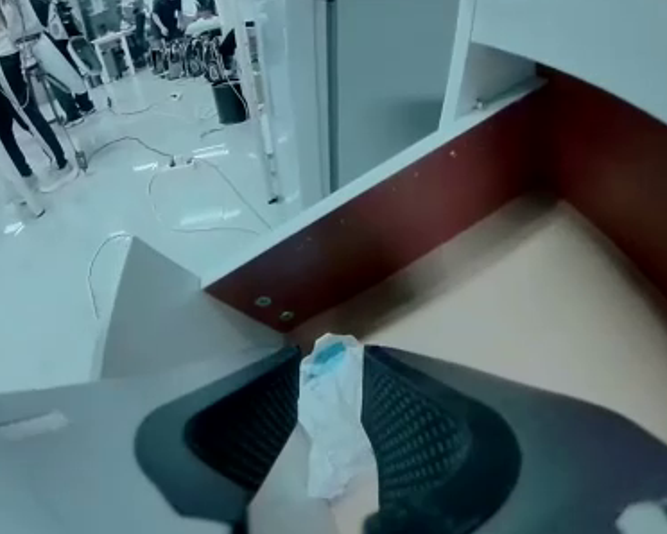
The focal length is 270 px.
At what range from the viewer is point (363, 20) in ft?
0.76

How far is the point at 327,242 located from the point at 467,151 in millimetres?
109

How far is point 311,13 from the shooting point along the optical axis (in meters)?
0.21

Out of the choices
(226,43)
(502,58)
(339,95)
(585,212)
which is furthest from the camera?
(226,43)

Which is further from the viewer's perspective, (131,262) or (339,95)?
(339,95)

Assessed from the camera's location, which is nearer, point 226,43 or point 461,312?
point 461,312

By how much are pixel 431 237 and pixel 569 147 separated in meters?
0.13

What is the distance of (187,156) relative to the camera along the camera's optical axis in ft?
4.15

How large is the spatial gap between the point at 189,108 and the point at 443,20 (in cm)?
212.3

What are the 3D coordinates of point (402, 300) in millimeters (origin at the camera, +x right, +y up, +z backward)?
(55, -27, -216)

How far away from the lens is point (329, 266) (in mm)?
193

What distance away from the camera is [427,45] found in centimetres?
27.4

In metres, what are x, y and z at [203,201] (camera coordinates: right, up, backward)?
(-0.545, 0.260, -1.041)

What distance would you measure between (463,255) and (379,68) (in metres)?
0.26

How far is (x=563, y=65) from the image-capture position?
0.07 m

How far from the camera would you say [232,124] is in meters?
1.49

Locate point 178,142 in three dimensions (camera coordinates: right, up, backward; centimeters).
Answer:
(-94.2, 71.7, -137.6)

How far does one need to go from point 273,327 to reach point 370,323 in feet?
0.27

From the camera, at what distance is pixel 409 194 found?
0.16m

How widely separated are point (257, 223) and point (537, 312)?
0.91 m

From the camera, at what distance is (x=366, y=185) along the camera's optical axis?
0.15m

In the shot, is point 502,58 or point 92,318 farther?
point 92,318

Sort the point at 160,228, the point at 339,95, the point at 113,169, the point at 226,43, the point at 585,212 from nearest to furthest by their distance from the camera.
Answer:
the point at 585,212
the point at 339,95
the point at 226,43
the point at 160,228
the point at 113,169
